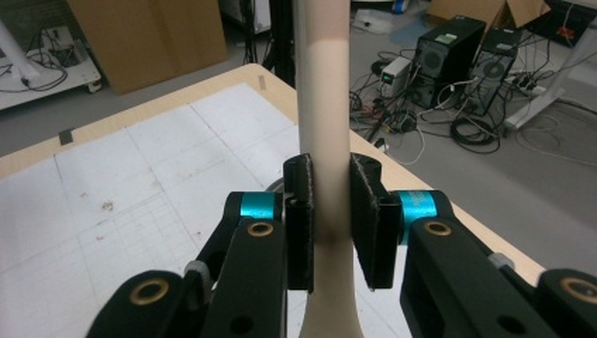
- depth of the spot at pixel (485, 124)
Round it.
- 1.54 m
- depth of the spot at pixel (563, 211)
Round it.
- 1.21 m
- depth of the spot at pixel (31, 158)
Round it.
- 0.55 m
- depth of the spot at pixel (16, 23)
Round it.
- 1.95 m
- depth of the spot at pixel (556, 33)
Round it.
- 2.12 m
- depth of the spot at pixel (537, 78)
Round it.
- 1.77 m
